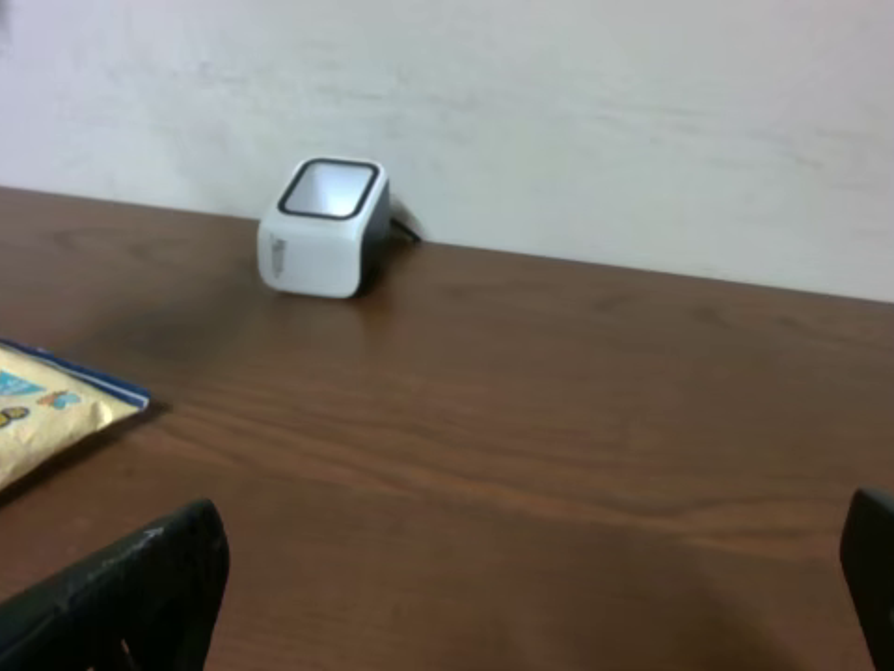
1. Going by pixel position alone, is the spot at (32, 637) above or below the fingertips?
Below.
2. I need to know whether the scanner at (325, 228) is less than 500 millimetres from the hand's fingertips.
Yes.
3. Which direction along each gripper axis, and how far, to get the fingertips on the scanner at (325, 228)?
156 millimetres left, then 48 millimetres down, then 380 millimetres forward.
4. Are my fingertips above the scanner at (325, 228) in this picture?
No.
